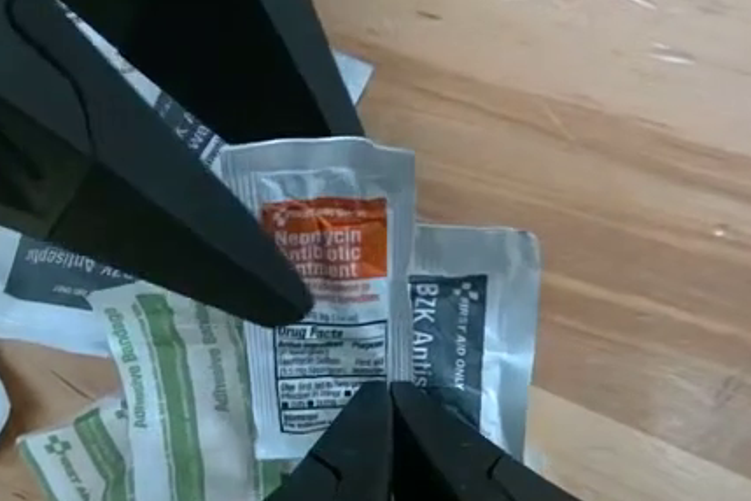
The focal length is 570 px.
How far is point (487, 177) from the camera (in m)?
0.11
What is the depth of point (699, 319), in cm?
9.6
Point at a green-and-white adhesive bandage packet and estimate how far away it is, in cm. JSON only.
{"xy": [76, 452], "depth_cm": 13.3}
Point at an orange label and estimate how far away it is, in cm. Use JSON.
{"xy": [324, 228], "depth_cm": 9.4}
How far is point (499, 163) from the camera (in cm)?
11.0
